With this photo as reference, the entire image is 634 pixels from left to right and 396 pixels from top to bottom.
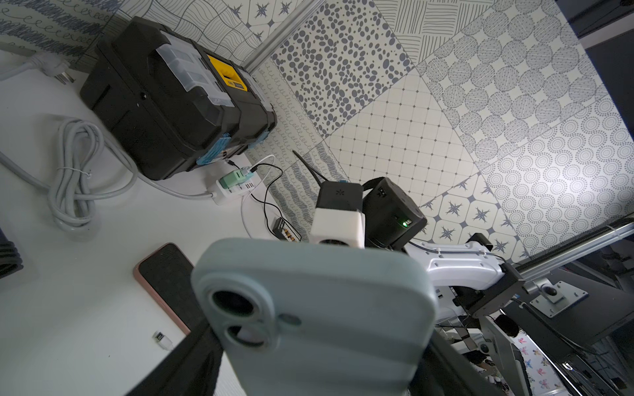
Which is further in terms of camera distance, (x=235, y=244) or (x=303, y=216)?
(x=303, y=216)

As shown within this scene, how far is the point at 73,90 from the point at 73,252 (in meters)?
0.279

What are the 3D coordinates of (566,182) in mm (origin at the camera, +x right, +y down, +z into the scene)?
(715, -28, 624)

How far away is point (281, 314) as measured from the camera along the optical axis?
2.52 inches

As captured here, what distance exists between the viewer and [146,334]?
27.2 cm

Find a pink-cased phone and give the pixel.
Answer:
(164, 280)

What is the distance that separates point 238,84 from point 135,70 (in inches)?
8.96

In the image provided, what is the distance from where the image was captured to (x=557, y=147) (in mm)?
612

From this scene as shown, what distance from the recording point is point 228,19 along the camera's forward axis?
554mm

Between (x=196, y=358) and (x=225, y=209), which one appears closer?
(x=196, y=358)

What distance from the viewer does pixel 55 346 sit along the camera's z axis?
0.207 metres

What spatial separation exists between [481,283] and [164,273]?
493 mm

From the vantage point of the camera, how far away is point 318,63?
2.341 feet

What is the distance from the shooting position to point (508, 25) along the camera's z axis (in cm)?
58.7

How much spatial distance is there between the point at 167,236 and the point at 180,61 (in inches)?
10.32

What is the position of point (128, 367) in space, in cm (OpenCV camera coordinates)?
(-20.0, 17.8, 24.1)

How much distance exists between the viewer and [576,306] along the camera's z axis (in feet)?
1.933

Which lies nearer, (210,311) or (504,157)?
(210,311)

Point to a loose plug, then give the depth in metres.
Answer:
[163, 339], 0.282 metres
